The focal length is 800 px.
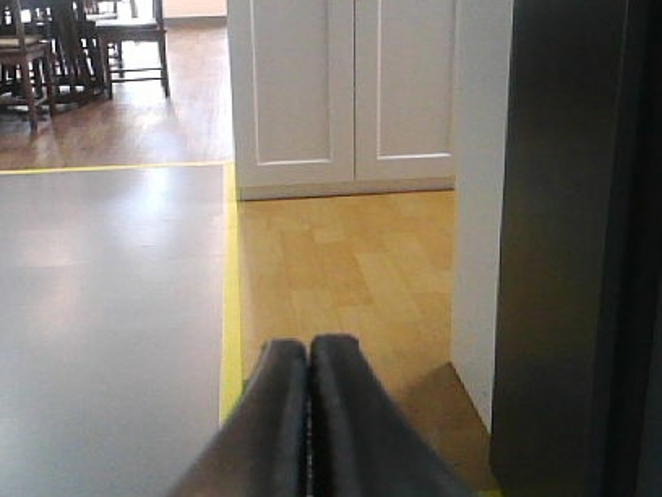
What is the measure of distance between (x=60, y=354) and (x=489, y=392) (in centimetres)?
102.1

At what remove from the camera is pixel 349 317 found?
235.0cm

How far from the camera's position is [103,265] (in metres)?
2.501

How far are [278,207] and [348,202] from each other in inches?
11.43

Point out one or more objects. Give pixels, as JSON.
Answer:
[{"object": "door", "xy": [584, 161]}]

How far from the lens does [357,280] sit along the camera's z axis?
8.486ft

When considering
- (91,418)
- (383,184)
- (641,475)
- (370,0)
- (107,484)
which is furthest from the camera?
(383,184)

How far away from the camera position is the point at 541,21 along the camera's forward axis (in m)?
1.072

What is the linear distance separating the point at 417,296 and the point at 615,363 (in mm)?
1992

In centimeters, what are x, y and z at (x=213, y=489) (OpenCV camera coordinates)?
(-1.2, 2.4, 8.2)

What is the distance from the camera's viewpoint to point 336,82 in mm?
3246

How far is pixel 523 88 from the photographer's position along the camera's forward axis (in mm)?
1208

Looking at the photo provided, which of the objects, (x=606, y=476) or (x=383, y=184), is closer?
(x=606, y=476)

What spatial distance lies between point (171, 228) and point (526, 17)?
1.831 m

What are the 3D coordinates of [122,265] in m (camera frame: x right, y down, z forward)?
(-0.649, 0.053, 2.492)

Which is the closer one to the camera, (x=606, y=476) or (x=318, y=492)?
(x=318, y=492)

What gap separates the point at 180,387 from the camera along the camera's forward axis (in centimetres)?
196.2

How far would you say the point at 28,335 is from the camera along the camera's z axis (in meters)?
2.064
